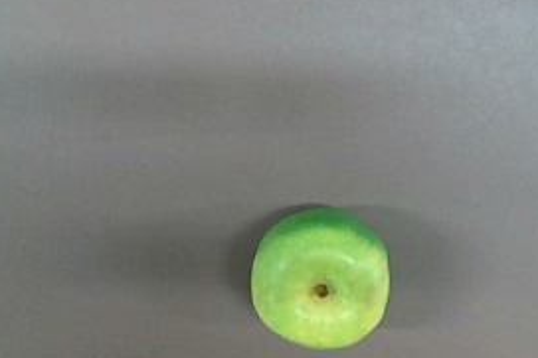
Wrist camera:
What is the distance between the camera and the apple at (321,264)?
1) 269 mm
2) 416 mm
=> 2
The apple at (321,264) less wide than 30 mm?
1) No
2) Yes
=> 1
